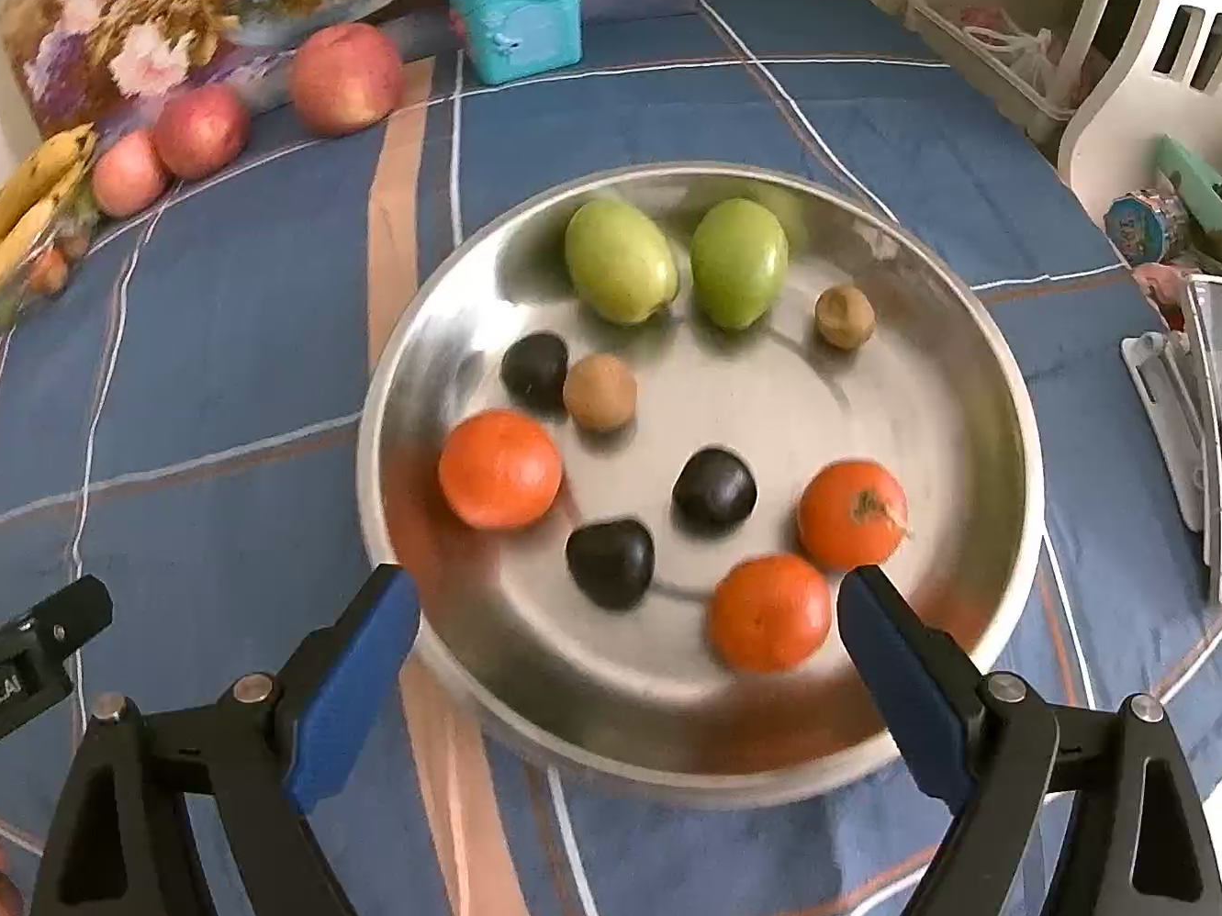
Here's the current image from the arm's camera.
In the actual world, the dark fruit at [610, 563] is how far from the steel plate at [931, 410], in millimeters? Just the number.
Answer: 135
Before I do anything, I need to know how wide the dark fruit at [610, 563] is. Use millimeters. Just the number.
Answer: 26
